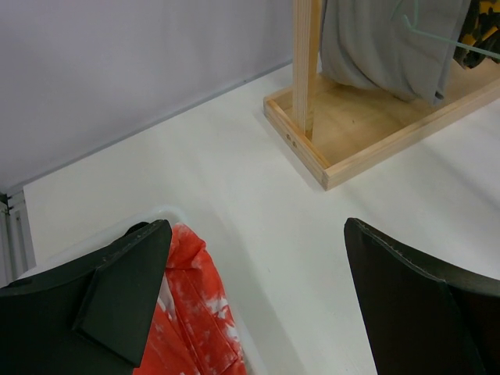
**In which lateral direction, left or right, does the orange cloth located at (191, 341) sit relative to the gripper?
[A] left
[B] right**
[A] left

**depth of the orange cloth
[A] 0.170 meters
[B] 0.351 meters**
[B] 0.351 meters

